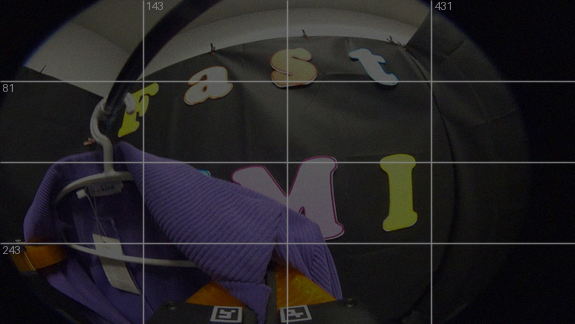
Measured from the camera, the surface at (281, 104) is 0.640 m away.
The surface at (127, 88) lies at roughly 0.087 m from the camera.
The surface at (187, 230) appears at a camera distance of 0.082 m.
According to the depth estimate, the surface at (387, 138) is 0.591 m from the camera.
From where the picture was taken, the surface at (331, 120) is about 0.616 m away.
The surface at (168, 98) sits 0.680 m from the camera.
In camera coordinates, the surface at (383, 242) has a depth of 0.501 m.
